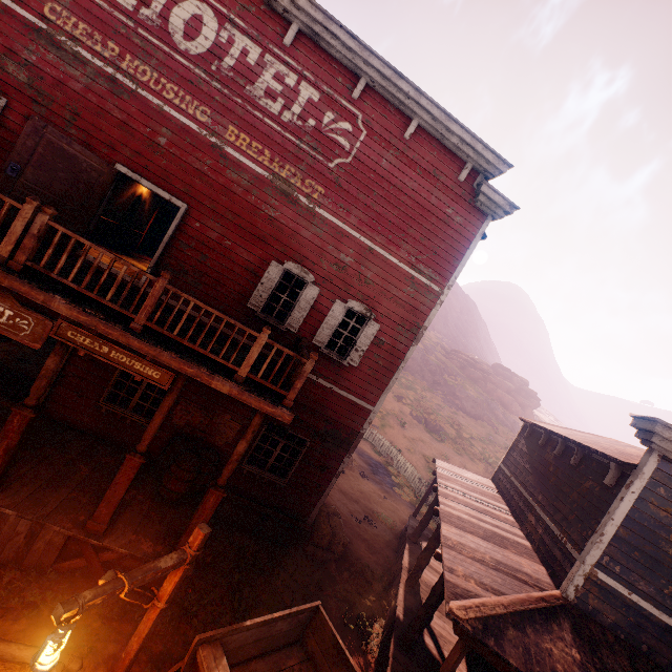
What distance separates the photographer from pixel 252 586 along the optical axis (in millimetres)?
8234

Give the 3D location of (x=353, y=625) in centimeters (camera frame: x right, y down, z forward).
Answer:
(46, 766, 890)

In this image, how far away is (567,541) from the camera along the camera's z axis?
7340mm

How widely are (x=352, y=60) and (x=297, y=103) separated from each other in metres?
1.70

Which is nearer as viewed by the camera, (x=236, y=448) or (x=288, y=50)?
(x=236, y=448)

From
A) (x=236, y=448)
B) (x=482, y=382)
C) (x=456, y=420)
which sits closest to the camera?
(x=236, y=448)

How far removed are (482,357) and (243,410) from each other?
72437mm

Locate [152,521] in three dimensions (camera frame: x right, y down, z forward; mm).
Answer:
(-3947, 3992, 7238)

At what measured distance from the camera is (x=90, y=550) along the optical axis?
6289 mm

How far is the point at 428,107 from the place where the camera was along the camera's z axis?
8742 mm

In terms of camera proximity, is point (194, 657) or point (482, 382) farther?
point (482, 382)

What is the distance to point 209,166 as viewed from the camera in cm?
828

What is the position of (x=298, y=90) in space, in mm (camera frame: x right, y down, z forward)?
(-933, -6140, 8414)

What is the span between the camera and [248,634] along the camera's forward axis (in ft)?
18.5

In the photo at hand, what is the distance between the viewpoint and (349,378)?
9.73 meters

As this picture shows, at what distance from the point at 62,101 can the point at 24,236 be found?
15.0 ft

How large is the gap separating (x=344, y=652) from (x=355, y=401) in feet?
17.7

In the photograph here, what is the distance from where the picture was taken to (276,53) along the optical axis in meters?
8.20

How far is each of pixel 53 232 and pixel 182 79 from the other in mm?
4638

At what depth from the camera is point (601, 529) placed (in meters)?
6.57

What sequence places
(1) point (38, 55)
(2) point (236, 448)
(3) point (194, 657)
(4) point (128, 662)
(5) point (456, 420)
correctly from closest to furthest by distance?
(4) point (128, 662)
(3) point (194, 657)
(2) point (236, 448)
(1) point (38, 55)
(5) point (456, 420)

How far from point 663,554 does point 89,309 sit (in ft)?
36.2

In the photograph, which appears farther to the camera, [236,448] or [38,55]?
[38,55]
